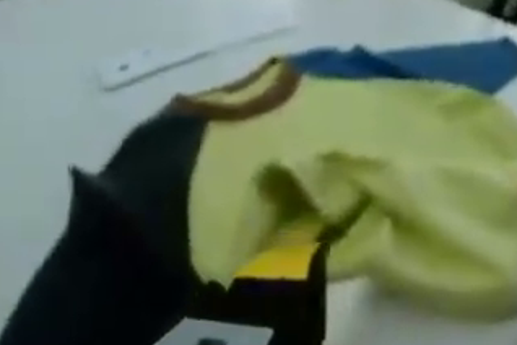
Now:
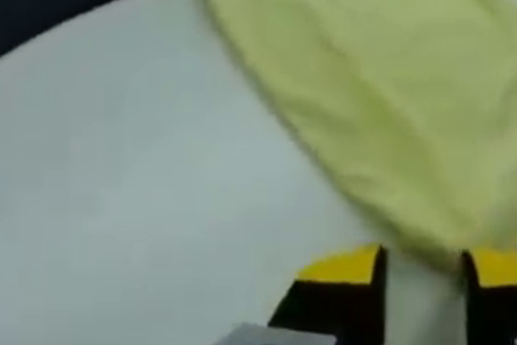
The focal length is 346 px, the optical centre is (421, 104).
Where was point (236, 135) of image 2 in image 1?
out of view
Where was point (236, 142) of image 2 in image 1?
out of view
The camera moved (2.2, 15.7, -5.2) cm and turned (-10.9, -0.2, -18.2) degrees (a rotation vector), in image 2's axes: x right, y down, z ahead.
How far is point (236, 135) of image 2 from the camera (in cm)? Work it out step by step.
Match in image 1: out of view, so can't triangulate
Depth ≈ 12.6 cm
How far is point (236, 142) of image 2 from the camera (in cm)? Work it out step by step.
Match in image 1: out of view, so can't triangulate
Depth ≈ 12.5 cm
